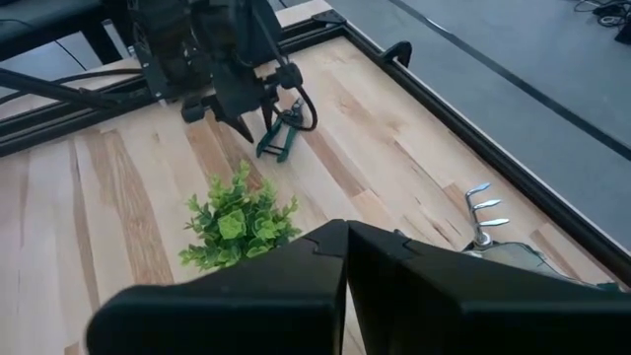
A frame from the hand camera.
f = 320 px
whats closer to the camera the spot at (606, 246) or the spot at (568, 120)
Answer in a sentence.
From the camera's viewpoint, the closer of the spot at (606, 246) and the spot at (568, 120) is the spot at (606, 246).
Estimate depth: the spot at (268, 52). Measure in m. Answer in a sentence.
From the viewpoint of this photo, the spot at (268, 52) is 0.379 meters away.
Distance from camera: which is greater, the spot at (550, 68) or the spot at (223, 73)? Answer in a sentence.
In this photo, of the spot at (550, 68) and the spot at (223, 73), the more distant one is the spot at (550, 68).
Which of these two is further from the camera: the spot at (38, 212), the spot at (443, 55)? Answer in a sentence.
Of the spot at (38, 212) and the spot at (443, 55), the one sitting further away is the spot at (443, 55).
